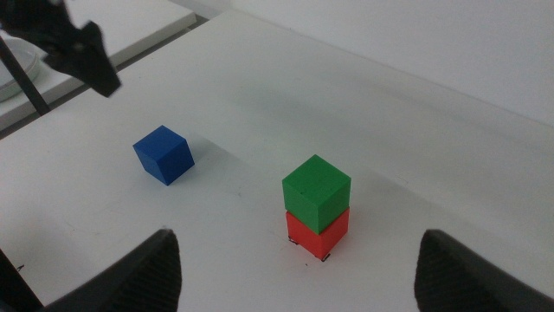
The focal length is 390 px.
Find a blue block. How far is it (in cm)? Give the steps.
Pixel: (162, 150)
Opposite edges: (150, 133), (179, 175)
Span in the image = sqrt((179 - 150)**2 + (175 - 133)**2) = 51 px
Physical span ~ 6.8 cm
Distance from the camera = focal length * physical span / span in the image = 390 * 6.8 / 51 = 52.0 cm
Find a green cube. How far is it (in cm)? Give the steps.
Pixel: (316, 185)
Opposite edges: (293, 215), (338, 170)
Span in the image = sqrt((338 - 293)**2 + (215 - 170)**2) = 64 px
Physical span ~ 6.8 cm
Distance from the camera = focal length * physical span / span in the image = 390 * 6.8 / 64 = 41.4 cm
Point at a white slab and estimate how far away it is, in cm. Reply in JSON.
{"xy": [273, 100], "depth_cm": 63.7}
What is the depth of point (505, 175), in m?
0.507
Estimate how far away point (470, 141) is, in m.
0.549
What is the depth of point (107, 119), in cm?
64.6
